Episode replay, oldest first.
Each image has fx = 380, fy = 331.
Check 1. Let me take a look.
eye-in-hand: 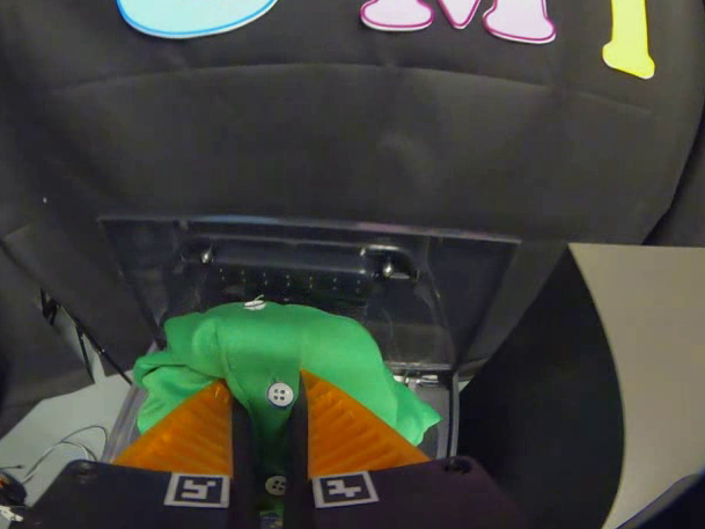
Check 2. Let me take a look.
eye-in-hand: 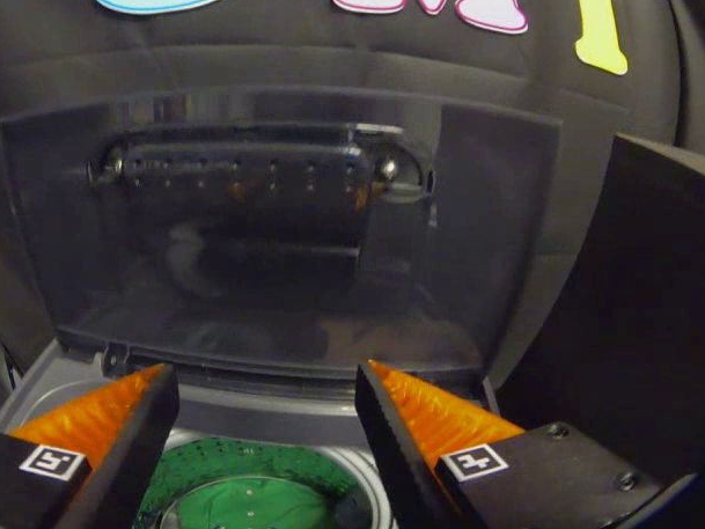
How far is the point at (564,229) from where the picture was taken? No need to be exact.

The point at (564,229) sits about 74 cm away.

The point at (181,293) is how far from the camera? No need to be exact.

Estimated at 24 cm.

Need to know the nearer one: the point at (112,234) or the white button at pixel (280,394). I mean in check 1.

The white button at pixel (280,394).

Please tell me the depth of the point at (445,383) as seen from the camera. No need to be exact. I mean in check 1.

It's about 42 cm away.

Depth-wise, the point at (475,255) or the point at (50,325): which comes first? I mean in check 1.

Looks like the point at (475,255).

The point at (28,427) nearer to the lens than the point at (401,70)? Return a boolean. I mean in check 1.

False

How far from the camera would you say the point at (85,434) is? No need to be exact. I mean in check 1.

It's roughly 91 cm from the lens.

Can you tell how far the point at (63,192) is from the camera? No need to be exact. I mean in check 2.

I'd say 20 cm.

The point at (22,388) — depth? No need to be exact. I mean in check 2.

Close to 18 cm.

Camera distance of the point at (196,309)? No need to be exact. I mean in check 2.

That's 25 cm.

